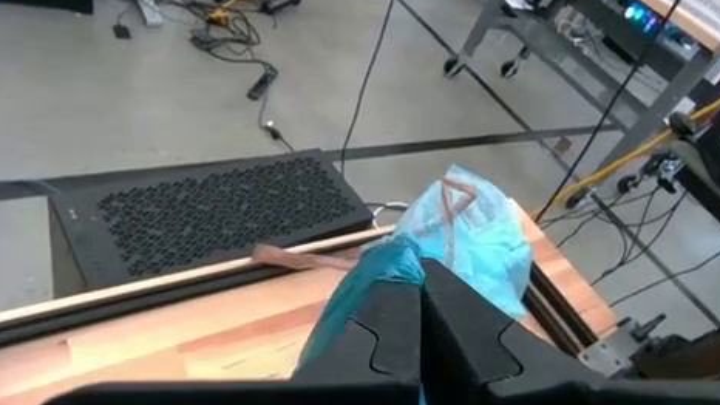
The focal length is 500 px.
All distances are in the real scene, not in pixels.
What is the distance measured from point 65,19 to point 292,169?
5.652 ft

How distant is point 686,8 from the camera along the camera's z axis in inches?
78.86

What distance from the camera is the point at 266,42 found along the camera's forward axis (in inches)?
107.59

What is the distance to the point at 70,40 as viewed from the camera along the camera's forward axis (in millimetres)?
2142

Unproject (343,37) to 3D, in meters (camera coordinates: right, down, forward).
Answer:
(-0.100, -1.026, 3.110)

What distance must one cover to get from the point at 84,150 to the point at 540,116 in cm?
263.3

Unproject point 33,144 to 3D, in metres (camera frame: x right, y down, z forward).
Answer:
(-1.098, -0.195, 1.696)

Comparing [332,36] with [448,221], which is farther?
[332,36]

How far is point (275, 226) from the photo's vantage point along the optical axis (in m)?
1.03

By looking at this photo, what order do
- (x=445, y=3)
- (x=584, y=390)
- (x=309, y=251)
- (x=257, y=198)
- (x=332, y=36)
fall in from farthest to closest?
(x=445, y=3), (x=332, y=36), (x=257, y=198), (x=309, y=251), (x=584, y=390)

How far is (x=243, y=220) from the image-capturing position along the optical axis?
39.86 inches

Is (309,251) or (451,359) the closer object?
(451,359)

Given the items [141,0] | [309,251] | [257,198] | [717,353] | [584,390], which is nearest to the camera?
[584,390]

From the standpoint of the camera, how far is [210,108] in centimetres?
217.0

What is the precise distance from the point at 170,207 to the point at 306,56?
200.4 cm

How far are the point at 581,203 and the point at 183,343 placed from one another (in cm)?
256.1

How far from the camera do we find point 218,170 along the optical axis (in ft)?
3.57

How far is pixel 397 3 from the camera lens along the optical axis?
3787mm

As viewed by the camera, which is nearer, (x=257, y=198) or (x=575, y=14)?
(x=257, y=198)

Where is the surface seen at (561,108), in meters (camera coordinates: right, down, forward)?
(1.413, -0.655, 3.453)

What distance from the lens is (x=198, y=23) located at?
2.62 meters

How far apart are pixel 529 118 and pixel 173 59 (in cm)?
212.3

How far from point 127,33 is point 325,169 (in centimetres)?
164.3
